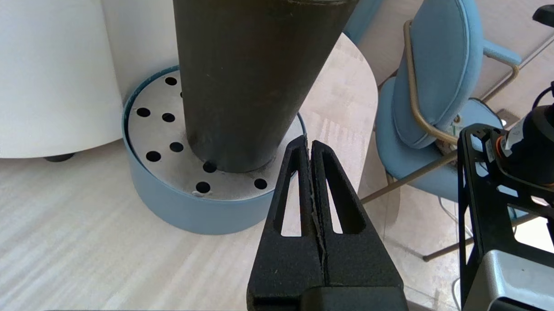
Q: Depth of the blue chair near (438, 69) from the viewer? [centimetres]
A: 63.3 cm
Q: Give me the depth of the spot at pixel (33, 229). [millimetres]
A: 178 mm
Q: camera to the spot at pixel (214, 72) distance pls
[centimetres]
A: 11.7 cm
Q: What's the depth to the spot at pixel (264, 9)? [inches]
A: 3.6 in
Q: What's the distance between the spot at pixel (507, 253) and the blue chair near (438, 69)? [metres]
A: 0.438 m
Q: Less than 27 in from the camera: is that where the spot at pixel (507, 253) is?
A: yes
